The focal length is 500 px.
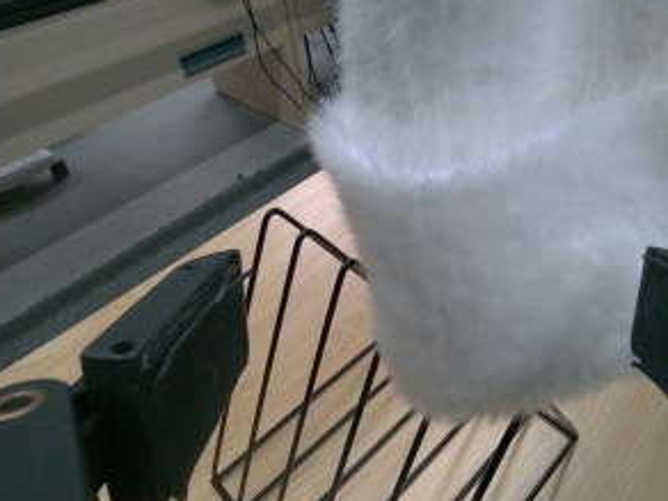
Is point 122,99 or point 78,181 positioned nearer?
point 122,99

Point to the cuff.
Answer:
(543,202)

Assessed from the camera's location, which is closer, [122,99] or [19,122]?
[19,122]

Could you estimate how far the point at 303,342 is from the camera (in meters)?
0.41

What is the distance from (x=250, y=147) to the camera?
5.793 feet

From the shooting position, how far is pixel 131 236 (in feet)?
4.88

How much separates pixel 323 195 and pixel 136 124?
1.63 meters

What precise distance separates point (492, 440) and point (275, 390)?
164 millimetres

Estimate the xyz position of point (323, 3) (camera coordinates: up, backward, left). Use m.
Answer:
(0.824, -1.657, 0.031)

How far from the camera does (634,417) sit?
1.072ft

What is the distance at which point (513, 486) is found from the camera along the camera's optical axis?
308 mm

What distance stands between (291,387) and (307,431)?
0.129ft

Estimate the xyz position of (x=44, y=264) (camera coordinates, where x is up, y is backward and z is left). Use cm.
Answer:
(-3.7, -144.8, 78.7)

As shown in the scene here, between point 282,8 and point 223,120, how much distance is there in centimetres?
51.9

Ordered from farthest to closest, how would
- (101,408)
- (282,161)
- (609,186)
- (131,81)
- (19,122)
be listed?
(282,161)
(131,81)
(19,122)
(609,186)
(101,408)

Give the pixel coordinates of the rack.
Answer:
[303,362]

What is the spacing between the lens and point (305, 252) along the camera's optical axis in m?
0.49

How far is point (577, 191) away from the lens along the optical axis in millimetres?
129

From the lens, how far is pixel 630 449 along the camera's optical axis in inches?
12.31
